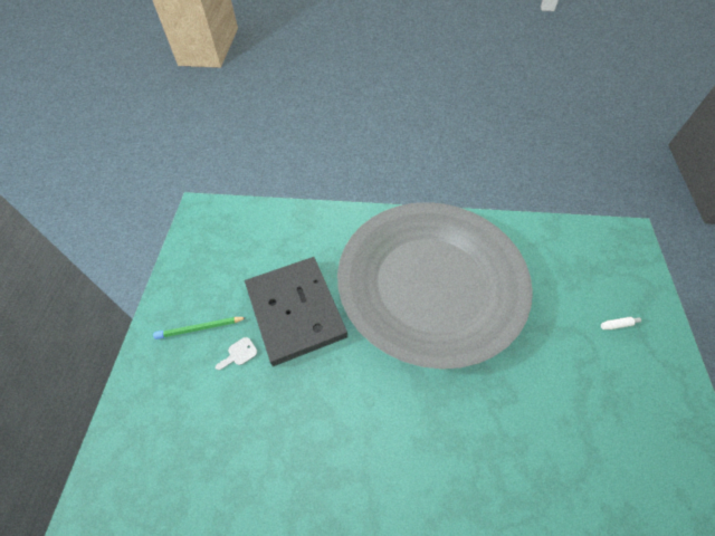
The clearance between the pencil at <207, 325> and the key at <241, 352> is 2.2 cm.
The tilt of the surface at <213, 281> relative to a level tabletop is 0°.
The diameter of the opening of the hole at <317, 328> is 1.2 cm.
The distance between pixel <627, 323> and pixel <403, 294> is 25.7 cm.
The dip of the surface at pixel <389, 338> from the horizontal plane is 20°.
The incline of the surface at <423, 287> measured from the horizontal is 0°.
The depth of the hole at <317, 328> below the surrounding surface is 0.5 cm.
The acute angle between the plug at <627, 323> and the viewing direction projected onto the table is 80°.
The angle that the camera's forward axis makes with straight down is 33°.
